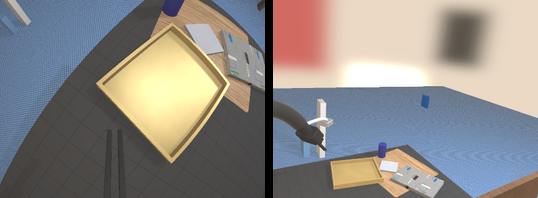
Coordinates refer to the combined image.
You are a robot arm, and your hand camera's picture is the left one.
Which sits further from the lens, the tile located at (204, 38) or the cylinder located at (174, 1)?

tile

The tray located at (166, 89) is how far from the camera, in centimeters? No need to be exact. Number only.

26

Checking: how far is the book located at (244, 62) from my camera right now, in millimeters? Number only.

306

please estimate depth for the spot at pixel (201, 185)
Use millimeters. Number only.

240

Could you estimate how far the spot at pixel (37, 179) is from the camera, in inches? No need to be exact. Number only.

8

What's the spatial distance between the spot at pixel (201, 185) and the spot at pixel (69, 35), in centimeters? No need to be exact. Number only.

120

